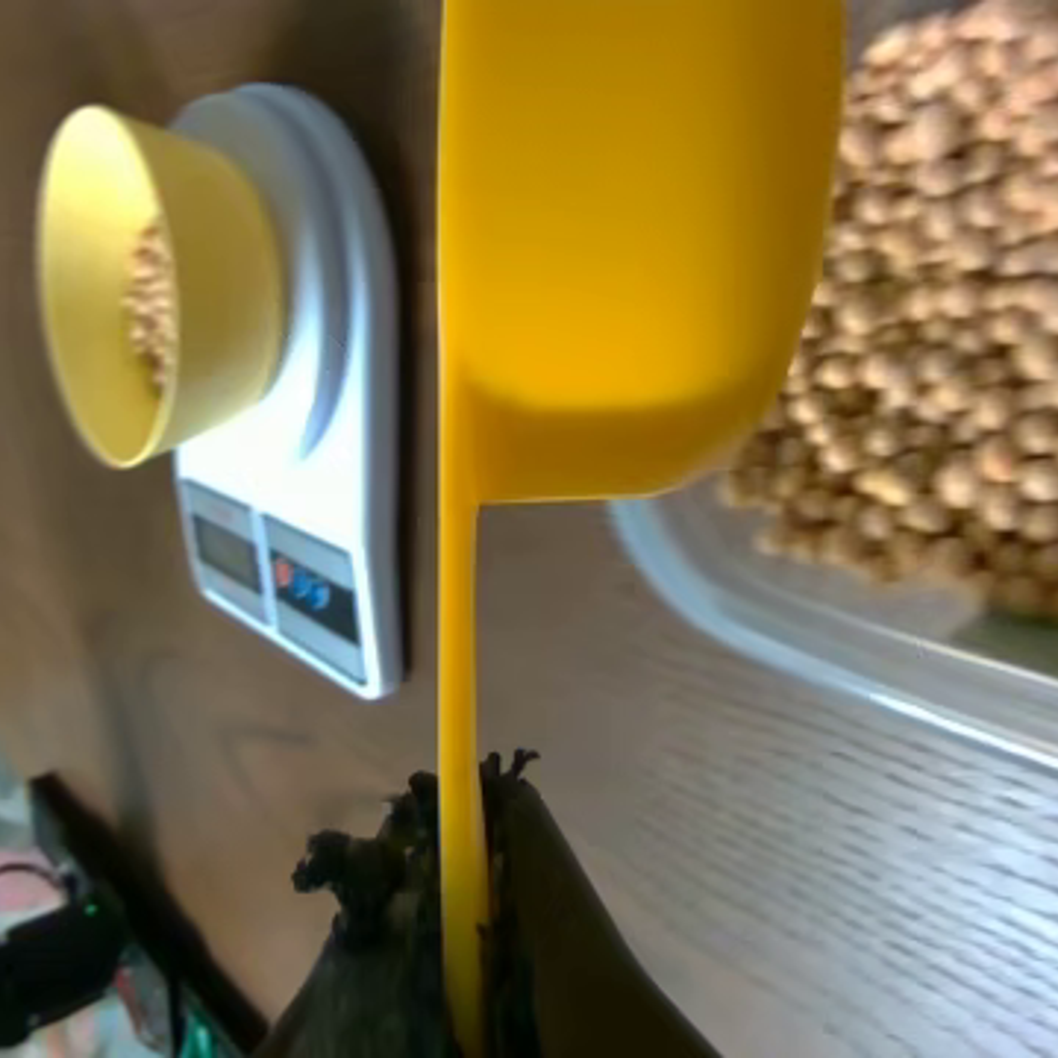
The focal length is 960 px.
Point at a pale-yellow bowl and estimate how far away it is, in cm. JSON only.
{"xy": [157, 177], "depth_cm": 28.1}
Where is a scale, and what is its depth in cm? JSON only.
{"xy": [286, 474], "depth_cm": 36.3}
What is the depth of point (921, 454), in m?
0.150
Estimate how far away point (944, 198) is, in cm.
14.2
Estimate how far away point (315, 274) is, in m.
0.306
